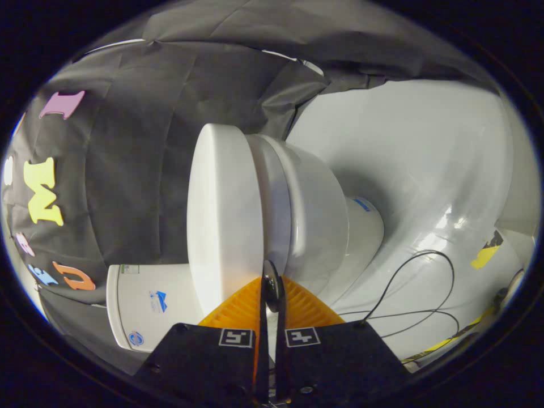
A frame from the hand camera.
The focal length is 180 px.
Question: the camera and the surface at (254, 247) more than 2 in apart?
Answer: yes

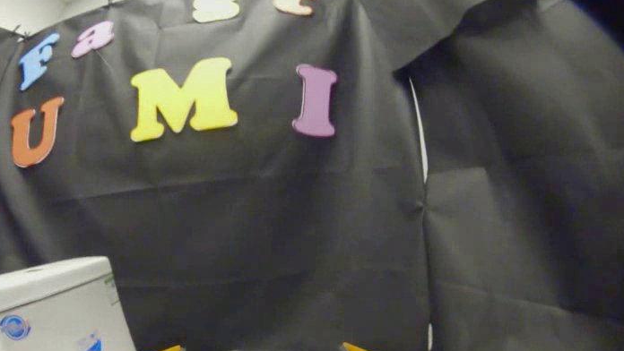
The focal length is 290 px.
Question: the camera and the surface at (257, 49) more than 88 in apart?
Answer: no

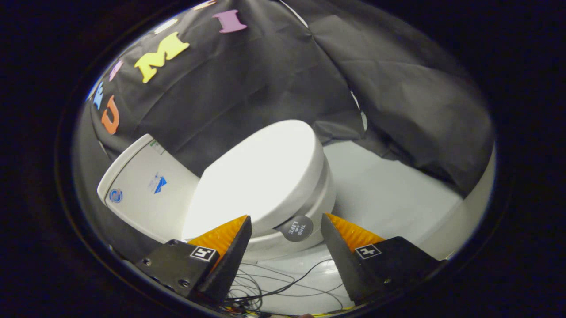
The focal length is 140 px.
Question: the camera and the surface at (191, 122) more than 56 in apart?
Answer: no

